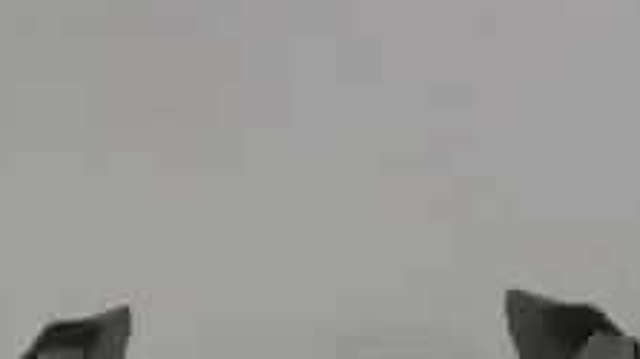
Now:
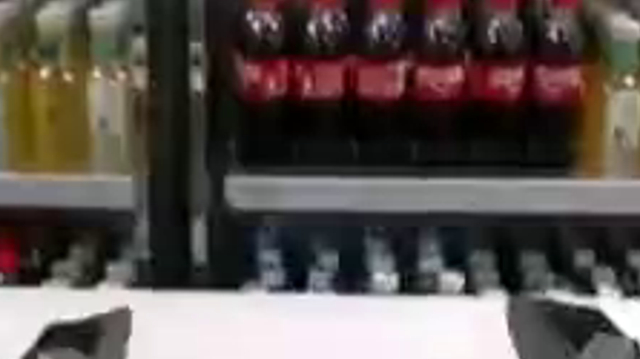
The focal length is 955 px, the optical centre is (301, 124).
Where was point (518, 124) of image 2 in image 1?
out of view
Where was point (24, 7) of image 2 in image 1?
out of view
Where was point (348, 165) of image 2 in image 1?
out of view
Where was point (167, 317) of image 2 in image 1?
out of view
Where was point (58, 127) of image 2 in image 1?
out of view
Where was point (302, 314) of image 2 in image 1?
out of view
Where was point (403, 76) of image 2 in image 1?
out of view
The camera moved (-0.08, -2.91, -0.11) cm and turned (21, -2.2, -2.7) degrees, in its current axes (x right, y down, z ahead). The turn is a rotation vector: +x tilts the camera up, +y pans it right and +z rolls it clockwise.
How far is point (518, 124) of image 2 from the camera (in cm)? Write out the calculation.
Match in image 1: out of view, so can't triangulate
Depth by eye ≈ 116.8 cm
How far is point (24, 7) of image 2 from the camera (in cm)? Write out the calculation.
Match in image 1: out of view, so can't triangulate
Depth by eye ≈ 122.7 cm
